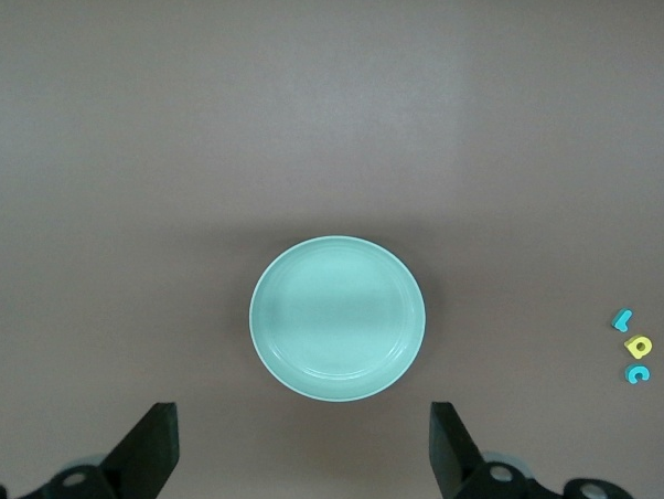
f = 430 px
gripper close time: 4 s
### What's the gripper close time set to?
4 s

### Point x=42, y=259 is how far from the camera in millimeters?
497

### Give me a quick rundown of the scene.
An empty turquoise plate sits on a plain grey-brown surface, with three small letter-shaped pieces off to the right, two blue and one yellow. Two dark gripper fingers show at the bottom of the frame.

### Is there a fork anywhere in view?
No, no fork.

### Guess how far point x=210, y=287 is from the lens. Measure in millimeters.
501

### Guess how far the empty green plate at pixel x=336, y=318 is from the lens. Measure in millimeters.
501

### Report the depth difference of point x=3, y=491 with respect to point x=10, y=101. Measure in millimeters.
-363

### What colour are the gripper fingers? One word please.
Black

